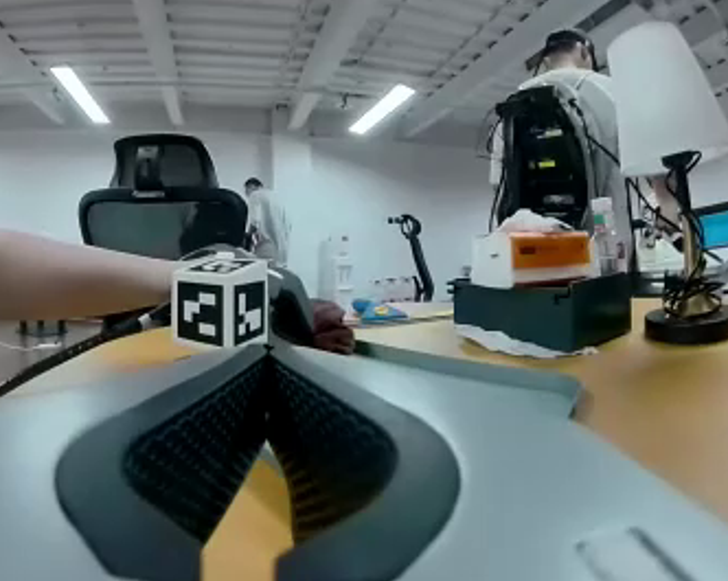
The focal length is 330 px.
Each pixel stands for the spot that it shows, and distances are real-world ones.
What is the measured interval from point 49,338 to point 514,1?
5.195 metres

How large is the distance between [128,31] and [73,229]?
2.483 m

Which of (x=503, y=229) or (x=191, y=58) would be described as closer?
(x=503, y=229)

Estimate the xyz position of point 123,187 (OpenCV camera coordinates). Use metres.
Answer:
(-0.707, -0.274, 0.782)

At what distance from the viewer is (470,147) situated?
4.814 metres

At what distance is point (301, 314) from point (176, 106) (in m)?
4.012

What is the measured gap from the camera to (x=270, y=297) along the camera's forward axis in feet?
1.111

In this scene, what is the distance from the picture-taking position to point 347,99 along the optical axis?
3.770 m

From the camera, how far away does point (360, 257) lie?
14.094 ft

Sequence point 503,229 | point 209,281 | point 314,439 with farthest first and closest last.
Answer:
point 503,229
point 209,281
point 314,439

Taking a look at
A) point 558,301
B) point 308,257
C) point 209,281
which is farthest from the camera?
point 308,257

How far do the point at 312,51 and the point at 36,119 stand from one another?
3.798m

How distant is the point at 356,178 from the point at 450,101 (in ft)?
5.119

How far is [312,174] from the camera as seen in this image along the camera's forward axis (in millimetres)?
4073

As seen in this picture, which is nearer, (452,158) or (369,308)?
(369,308)

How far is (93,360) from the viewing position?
1.132 feet

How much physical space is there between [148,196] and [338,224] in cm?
353.3

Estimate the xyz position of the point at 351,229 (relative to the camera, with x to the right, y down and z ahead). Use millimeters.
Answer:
(-140, -776, 4273)

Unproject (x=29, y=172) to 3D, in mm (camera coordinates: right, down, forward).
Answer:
(-4130, -1210, 2619)

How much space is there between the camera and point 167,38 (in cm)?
189.4

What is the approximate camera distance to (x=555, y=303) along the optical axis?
41.5cm

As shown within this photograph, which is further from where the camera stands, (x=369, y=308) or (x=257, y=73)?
(x=257, y=73)

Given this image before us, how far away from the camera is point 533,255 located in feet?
1.496
